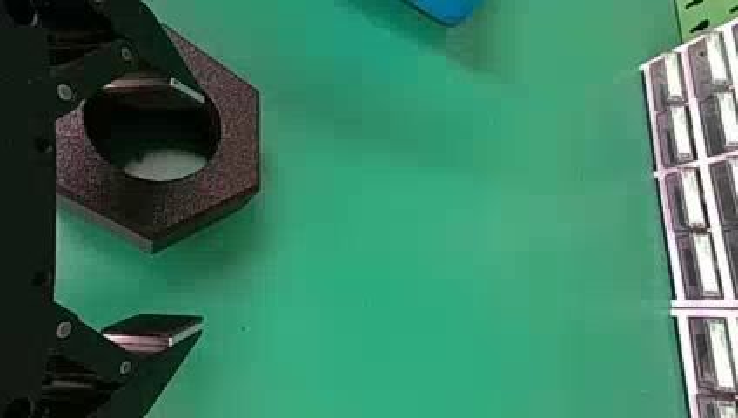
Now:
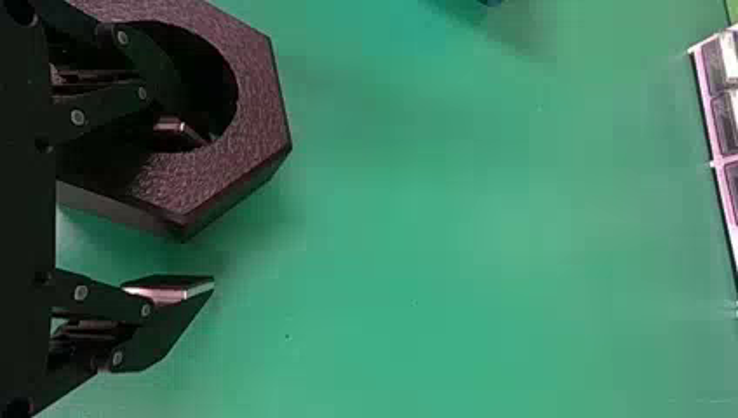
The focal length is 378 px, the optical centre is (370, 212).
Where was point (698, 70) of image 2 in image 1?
[647, 87]
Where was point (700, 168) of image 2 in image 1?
[644, 178]
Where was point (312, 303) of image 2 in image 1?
[272, 303]
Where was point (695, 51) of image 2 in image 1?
[645, 69]
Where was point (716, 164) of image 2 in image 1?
[659, 175]
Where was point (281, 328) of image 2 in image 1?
[243, 325]
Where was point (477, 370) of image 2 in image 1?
[424, 362]
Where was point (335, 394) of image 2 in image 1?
[291, 383]
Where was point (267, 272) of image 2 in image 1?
[231, 275]
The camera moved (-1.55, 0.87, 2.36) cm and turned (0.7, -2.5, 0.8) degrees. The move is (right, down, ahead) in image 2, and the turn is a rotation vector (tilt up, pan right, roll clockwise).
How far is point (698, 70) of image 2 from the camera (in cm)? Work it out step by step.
Same point in image 1: (647, 87)
Lens distortion: small
Corrected for the turn = (647, 87) rotated by (-0.7, 2.5, -0.8) degrees = (670, 84)
Parallax in x = 670 - 698 = -28 px
Pixels from centre = 670 - 370 = 300 px
Depth = (focal length * move right - pixels from centre * move ahead) / parallax = (378 * (-1.55) - 300 * 2.36) / (-28) = (-585.9 - 708) / (-28) = -1293.9 / (-28) = 46.2 cm
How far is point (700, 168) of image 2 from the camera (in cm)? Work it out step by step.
Same point in image 1: (644, 178)
Lens distortion: small
Corrected for the turn = (644, 178) rotated by (-0.7, 2.5, -0.8) degrees = (669, 178)
Parallax in x = 669 - 700 = -31 px
Pixels from centre = 669 - 370 = 299 px
Depth = (focal length * move right - pixels from centre * move ahead) / parallax = (378 * (-1.55) - 299 * 2.36) / (-31) = (-585.9 - 705.64) / (-31) = -1291.54 / (-31) = 41.7 cm
